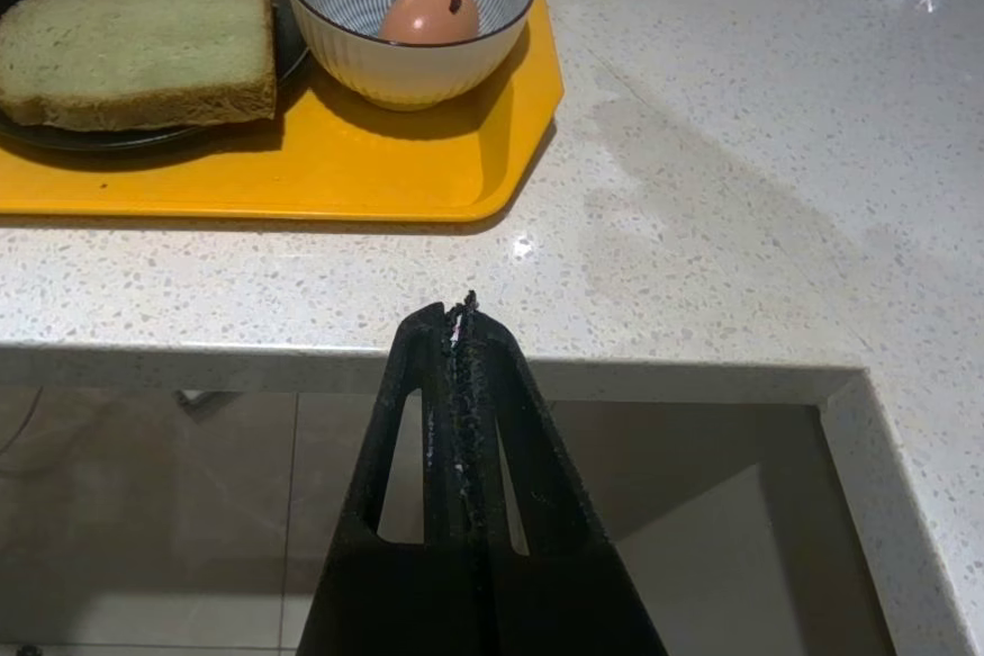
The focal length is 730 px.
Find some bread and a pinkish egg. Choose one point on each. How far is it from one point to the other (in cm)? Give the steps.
Bread: at (137, 50), depth ~ 34.2 cm
Pinkish egg: at (431, 15), depth ~ 34.2 cm
Gap in the image plane ~ 13.9 cm
Depth gap = 34.2 - 34.2 = 0.0 cm
Straight-line distance = sqrt(gap in the image plane**2 + depth gap**2) = sqrt(13.9**2 + 0.0**2) = 13.9 cm
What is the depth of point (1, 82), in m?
0.332
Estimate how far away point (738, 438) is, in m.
0.463
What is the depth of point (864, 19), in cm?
44.0
